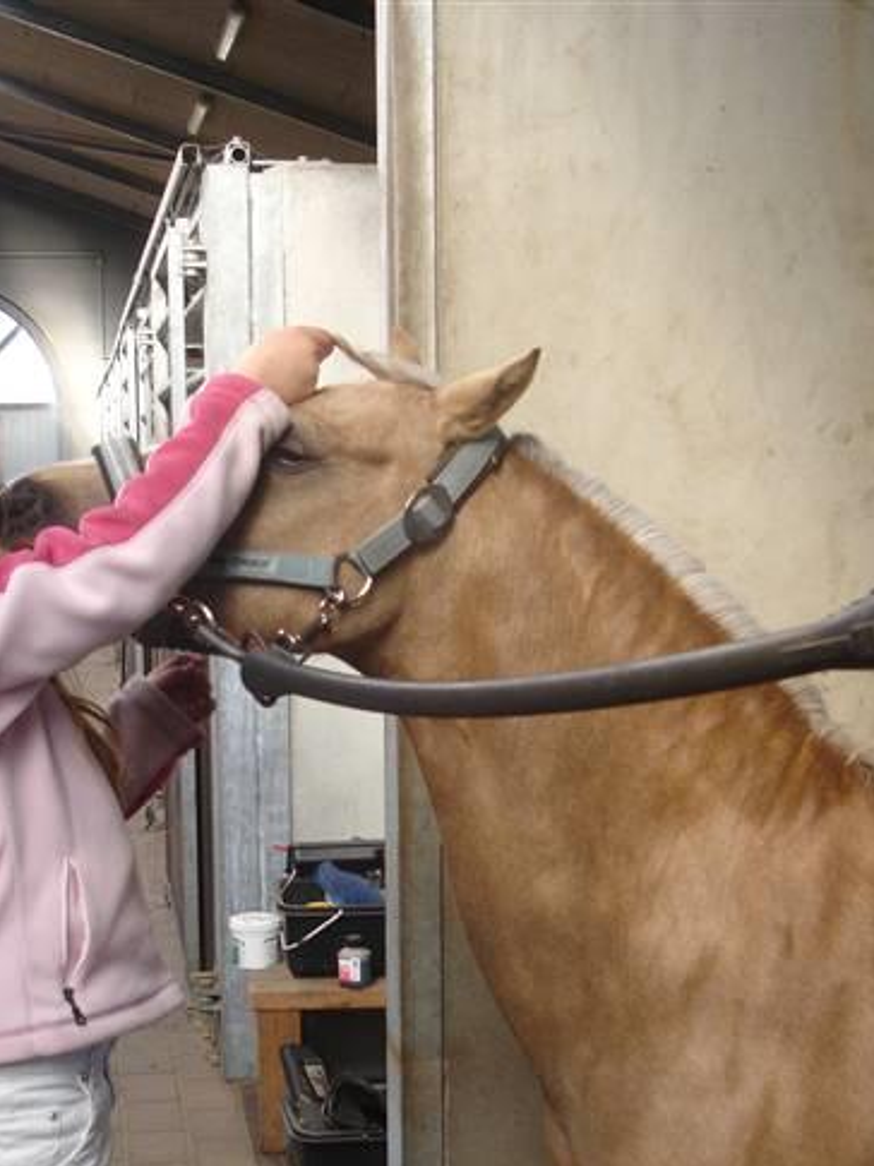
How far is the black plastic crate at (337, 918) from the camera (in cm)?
446.9
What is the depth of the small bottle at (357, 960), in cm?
439.8
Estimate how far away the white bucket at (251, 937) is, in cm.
453.1
